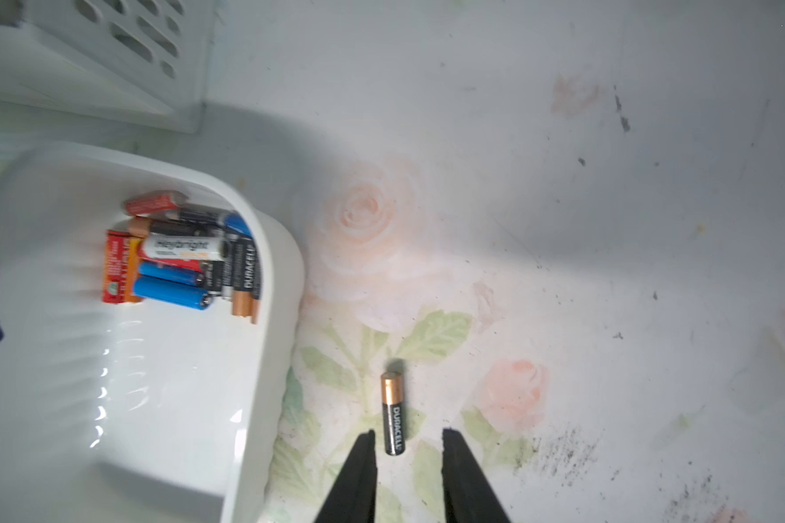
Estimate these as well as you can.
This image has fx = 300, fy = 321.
[request] How much do the fingers need to go left or right to get in line with the red battery @ (x=116, y=238), in cm? A rough figure will do.
[reply] left: 20 cm
[request] How much do the fingers need to go left or right to get in line with the blue battery @ (x=151, y=287), in cm? A rough figure will do.
[reply] left: 17 cm
[request] Does the black-and-gold battery @ (x=390, y=379) lie closer than 4 cm to the tips of the claw? Reply YES or NO.
[reply] NO
[request] Along the approach axis only, how far from the fingertips to the red battery @ (x=116, y=238), in cm? A rough figure will do.
[reply] 13 cm
[request] distance from camera to the blue battery @ (x=151, y=287), in cm? A rough figure will do.
[reply] 20 cm
